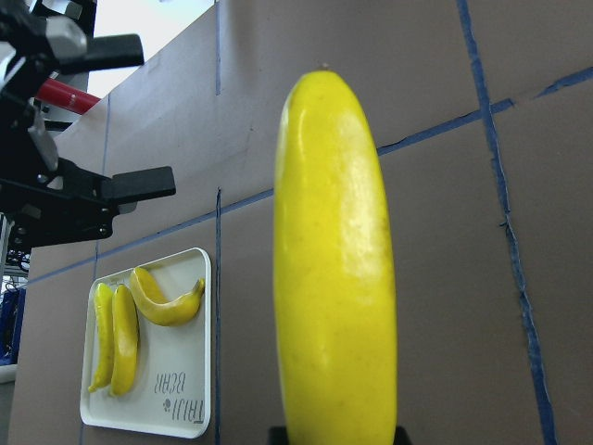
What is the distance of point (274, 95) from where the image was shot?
620 mm

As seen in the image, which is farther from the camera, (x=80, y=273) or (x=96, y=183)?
(x=80, y=273)

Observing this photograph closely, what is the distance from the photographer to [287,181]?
0.412ft

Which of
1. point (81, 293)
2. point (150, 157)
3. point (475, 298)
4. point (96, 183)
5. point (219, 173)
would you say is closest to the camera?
point (96, 183)

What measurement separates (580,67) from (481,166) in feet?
0.369

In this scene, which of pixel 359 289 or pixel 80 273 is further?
pixel 80 273

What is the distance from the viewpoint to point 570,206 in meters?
0.350

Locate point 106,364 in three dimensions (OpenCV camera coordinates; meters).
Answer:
(-0.332, 0.249, 0.742)

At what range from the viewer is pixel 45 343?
99.6 cm

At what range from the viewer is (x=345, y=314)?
0.375 feet

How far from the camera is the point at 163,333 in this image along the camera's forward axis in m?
0.691

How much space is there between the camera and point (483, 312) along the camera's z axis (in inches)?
14.89

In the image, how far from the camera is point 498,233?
382mm

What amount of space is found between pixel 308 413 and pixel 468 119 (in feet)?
1.243

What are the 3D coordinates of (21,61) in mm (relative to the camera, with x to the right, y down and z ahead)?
(-178, -103, 276)

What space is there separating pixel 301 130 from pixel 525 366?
12.73 inches

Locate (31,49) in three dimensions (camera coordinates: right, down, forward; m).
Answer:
(-0.170, -0.110, 0.273)

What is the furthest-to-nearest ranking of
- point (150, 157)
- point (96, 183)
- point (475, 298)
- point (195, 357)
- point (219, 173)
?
point (150, 157) > point (219, 173) > point (195, 357) > point (475, 298) > point (96, 183)

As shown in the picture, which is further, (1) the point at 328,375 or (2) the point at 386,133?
(2) the point at 386,133

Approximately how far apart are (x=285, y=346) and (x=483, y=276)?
313mm

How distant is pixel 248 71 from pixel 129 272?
420mm

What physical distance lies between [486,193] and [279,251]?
327mm

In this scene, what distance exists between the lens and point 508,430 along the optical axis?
0.349 metres
